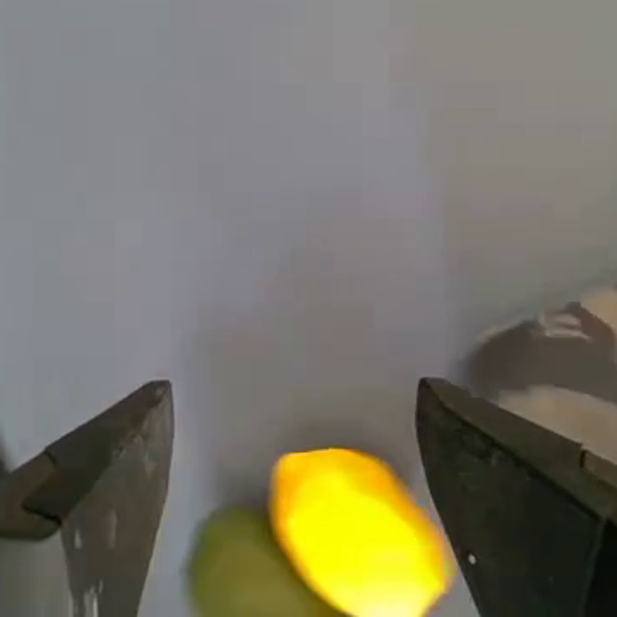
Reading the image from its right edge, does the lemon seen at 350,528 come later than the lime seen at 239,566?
no
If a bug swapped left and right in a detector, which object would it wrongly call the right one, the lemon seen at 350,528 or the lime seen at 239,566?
the lime
